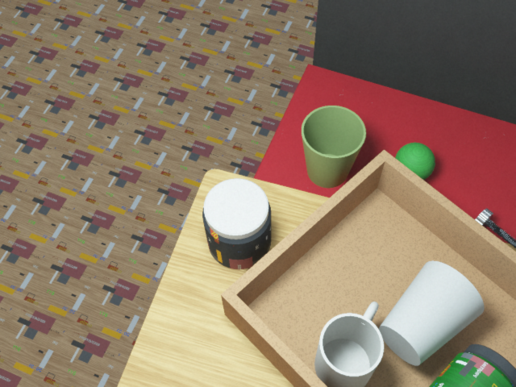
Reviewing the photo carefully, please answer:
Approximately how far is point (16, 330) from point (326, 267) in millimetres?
1252

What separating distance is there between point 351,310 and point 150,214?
1.237 metres

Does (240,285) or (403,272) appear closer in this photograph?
(240,285)

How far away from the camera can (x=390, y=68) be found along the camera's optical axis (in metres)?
1.045

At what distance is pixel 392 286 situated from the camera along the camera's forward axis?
81.5 centimetres

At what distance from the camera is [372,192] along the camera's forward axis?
34.93 inches

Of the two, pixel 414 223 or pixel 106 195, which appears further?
pixel 106 195

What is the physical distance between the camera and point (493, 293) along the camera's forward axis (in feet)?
2.650

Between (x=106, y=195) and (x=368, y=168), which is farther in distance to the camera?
(x=106, y=195)

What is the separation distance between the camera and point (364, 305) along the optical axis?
80.2 centimetres

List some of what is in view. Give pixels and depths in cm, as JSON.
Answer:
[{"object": "jar", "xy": [237, 223], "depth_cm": 75.0}, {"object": "cup", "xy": [334, 140], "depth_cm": 89.6}]

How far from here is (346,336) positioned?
0.768 metres

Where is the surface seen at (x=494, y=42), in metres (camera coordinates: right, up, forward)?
(0.354, 0.226, 0.916)

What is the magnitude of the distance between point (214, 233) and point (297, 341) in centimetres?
17.4

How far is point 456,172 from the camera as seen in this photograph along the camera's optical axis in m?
0.905

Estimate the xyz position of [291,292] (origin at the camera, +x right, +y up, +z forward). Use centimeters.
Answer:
(4.4, -13.1, 81.3)

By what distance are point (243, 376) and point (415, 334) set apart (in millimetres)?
217

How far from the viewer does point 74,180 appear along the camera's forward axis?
6.596 feet
